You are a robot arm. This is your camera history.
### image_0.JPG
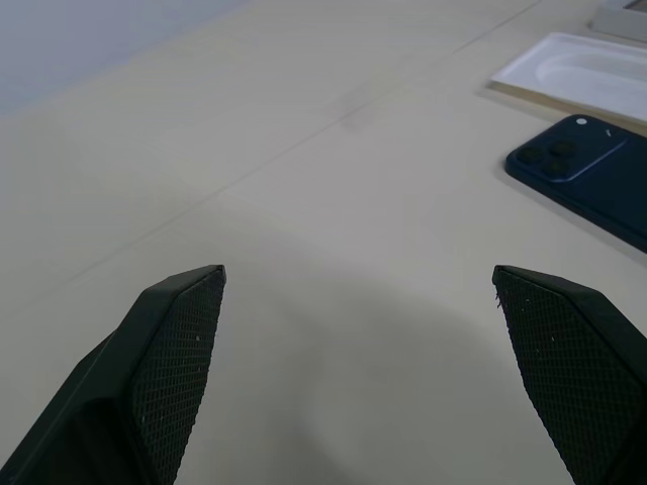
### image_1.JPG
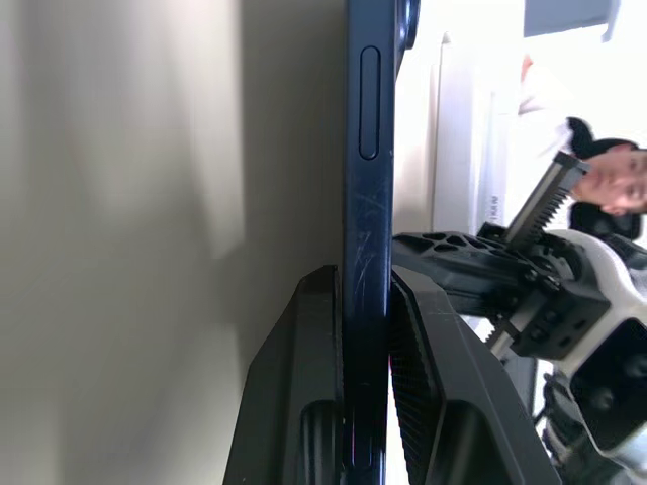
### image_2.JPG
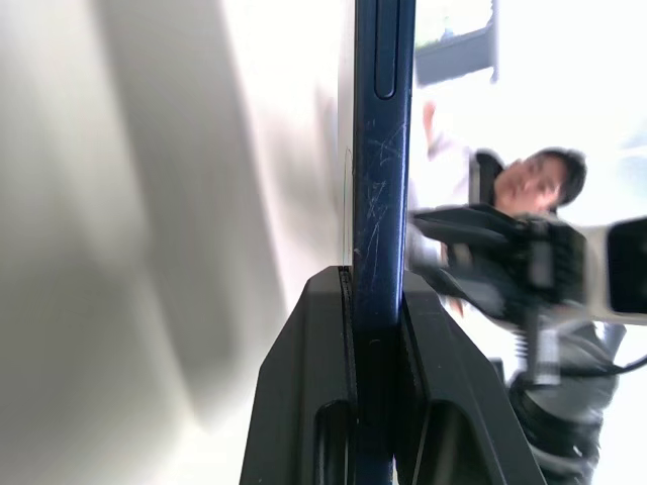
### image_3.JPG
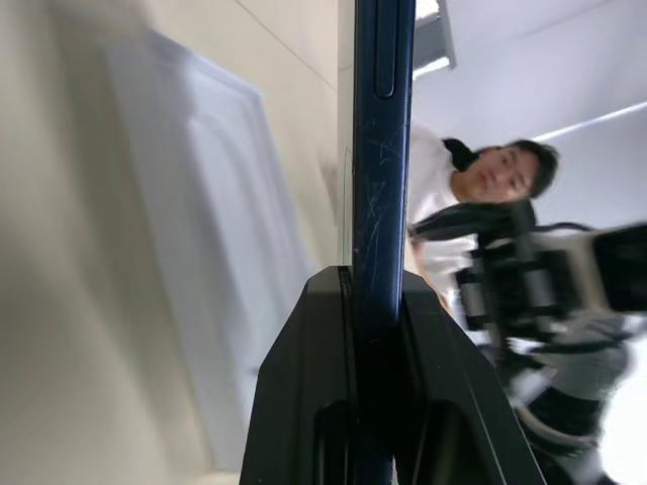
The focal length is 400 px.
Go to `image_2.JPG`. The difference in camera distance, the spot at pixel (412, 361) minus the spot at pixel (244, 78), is -4.7 inches.
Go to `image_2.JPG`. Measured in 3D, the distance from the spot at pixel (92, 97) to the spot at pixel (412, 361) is 4.3 inches.
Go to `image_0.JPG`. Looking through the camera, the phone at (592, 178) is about 9.0 inches away.
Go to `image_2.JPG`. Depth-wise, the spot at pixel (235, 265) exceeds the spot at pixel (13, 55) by 2.4 inches.
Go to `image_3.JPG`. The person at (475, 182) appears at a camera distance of 40.4 inches.
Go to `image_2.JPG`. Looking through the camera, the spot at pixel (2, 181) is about 3.4 inches away.
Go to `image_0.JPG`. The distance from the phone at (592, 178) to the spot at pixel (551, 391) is 7.9 inches.
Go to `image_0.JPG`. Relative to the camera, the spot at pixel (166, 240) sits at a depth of 10.2 inches.
